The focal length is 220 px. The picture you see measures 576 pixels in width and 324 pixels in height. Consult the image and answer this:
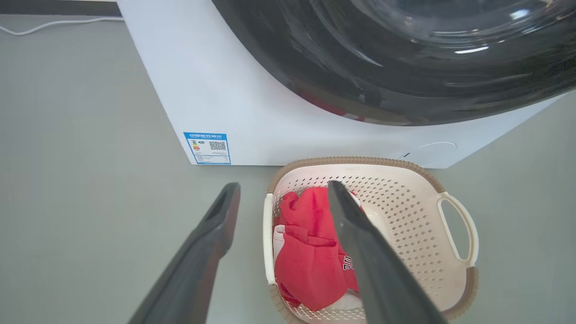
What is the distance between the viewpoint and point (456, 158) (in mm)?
473

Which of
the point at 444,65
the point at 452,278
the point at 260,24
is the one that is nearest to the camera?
the point at 260,24

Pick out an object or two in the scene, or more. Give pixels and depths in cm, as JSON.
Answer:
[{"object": "basket", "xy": [405, 215], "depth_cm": 40.5}]

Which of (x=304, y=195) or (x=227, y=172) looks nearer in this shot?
(x=304, y=195)

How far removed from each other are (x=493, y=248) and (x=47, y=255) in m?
0.86

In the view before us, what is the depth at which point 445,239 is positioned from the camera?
1.102 feet

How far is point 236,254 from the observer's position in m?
0.38

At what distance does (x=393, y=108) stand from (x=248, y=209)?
1.002 ft

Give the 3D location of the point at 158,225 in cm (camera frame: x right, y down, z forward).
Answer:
(-23.3, 12.7, 39.3)

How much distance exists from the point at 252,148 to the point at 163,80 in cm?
18.1

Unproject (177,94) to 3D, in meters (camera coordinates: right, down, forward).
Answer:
(-0.136, -0.076, 0.270)

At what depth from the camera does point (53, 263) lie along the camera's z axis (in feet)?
1.13

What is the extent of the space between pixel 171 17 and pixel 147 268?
14.84 inches

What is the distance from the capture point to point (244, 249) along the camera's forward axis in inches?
15.31

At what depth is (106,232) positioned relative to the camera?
1.239ft

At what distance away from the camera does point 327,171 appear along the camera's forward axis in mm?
356

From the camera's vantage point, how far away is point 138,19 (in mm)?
188

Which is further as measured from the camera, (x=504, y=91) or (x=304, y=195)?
(x=304, y=195)
